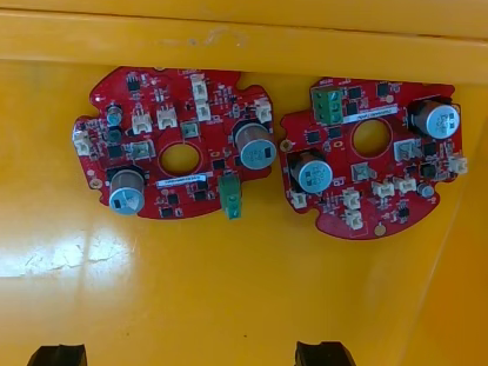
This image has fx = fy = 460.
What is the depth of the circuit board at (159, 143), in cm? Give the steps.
Physical span ~ 9.0 cm
Opposite edges: (73, 140), (275, 147)
Span in the image = sqrt((275 - 73)**2 + (147 - 140)**2) = 202 px
Distance = focal length * physical span / span in the image = 460 * 9.0 / 202 = 20.5 cm
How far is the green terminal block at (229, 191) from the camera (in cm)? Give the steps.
Physical span ~ 2.2 cm
Opposite edges: (229, 174), (229, 219)
Span in the image = 219 - 174 = 45 px
Distance = focal length * physical span / span in the image = 460 * 2.2 / 45 = 22.5 cm
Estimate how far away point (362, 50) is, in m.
0.15
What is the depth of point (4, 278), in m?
0.25
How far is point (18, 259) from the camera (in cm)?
24.6
